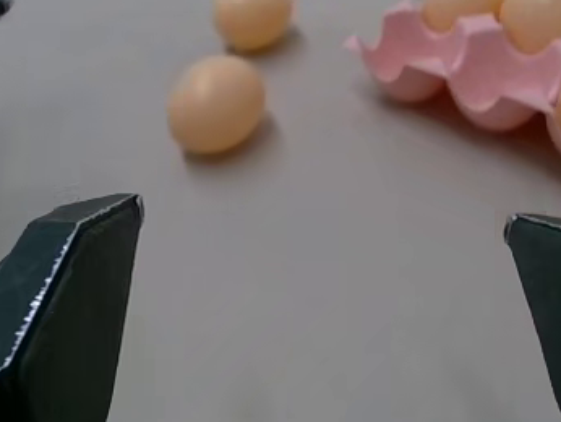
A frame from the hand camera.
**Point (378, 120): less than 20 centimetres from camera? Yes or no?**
No.

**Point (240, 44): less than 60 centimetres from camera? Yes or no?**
Yes.

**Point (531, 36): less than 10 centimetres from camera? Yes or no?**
No.

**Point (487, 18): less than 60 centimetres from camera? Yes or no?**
Yes.

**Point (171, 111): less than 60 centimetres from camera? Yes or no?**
Yes.

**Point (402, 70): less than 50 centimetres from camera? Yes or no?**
Yes.

